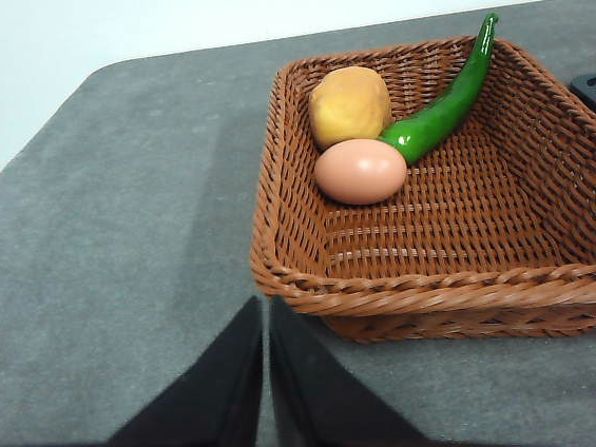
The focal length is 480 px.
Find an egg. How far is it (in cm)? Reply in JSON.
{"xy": [358, 172], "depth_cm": 30.3}
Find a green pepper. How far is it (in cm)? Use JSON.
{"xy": [414, 135], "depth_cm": 34.0}
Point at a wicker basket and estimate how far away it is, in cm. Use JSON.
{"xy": [482, 249], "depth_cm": 27.8}
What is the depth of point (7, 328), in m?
0.296
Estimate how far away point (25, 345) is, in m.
0.282
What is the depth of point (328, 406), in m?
0.074
